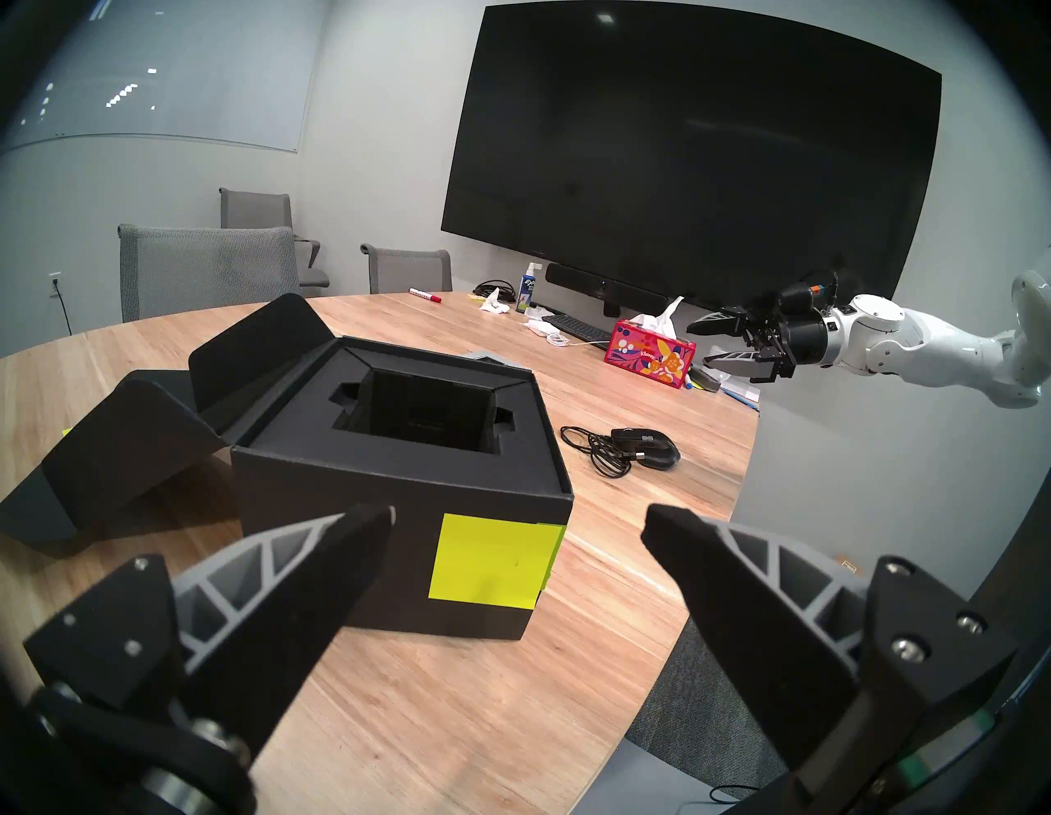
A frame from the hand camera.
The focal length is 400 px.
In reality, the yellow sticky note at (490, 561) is 78 mm wide.
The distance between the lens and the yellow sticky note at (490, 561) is 264 mm.
